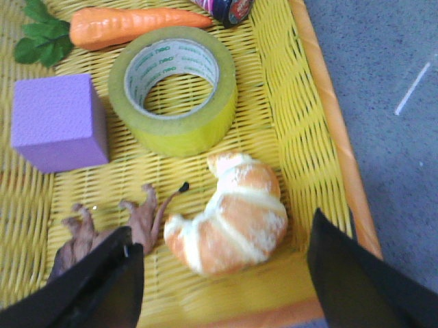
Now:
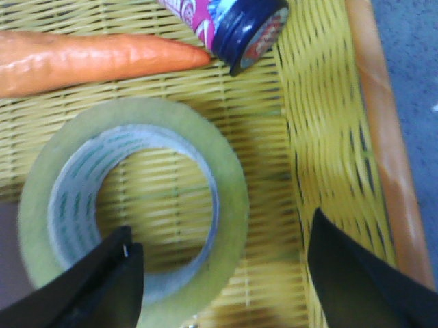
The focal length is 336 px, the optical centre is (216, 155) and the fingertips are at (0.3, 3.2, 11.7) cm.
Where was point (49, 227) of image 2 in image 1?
[124, 88]
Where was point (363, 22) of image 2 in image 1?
out of view
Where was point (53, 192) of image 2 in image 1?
[126, 72]
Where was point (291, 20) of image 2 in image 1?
out of view
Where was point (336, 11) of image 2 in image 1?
out of view
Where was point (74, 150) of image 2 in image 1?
[138, 52]
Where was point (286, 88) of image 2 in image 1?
[257, 36]
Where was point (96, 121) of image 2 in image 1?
[150, 38]
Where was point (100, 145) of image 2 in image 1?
[151, 53]
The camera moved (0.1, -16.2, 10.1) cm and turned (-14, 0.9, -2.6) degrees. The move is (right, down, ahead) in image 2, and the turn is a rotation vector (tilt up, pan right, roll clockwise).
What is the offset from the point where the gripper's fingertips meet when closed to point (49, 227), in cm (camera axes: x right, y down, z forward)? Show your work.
Same point in image 1: (124, 88)
Lens distortion: small
Without the rotation = (124, 88) rotated by (14, -0.9, 2.6) degrees = (115, -9)
Shift in y = -9 - 227 = -236 px
Pixels from centre = -9 - 155 = -164 px
Depth = (focal length * move down - pixels from centre * move ahead) / shift = (336 * (-16.2) - (-164) * 10.1) / (-236) = (-5443.2 - (-1656.4)) / (-236) = -3786.8 / (-236) = 16.0 cm
Right of the camera = (x - centre x) * depth / focal length = (49 - 216) * 16.0 / 336 = -8.0 cm
Down from the camera = (y - centre y) * depth / focal length = (227 - 155) * 16.0 / 336 = 3.4 cm
Offset = (right, down, depth) - fingertips = (-8.0, 3.4, 16.0) - (0.3, 3.2, 11.7) = (-8.3, 0.2, 4.3) cm
Would closing now pinch that exact spot? no
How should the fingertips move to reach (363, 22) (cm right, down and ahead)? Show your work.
Same point in image 1: out of view, so can't triangulate
Estimated depth ≈ 15.5 cm
Right of the camera = (x - centre x) * depth / focal length = (363 - 216) * 15.5 / 336 = 6.8 cm
Down from the camera = (y - centre y) * depth / focal length = (22 - 155) * 15.5 / 336 = -6.1 cm
Offset = (right, down, depth) - fingertips = (6.8, -6.1, 15.5) - (0.3, 3.2, 11.7) = (6.5, -9.3, 3.8) cm
Would closing now pinch that exact spot? no
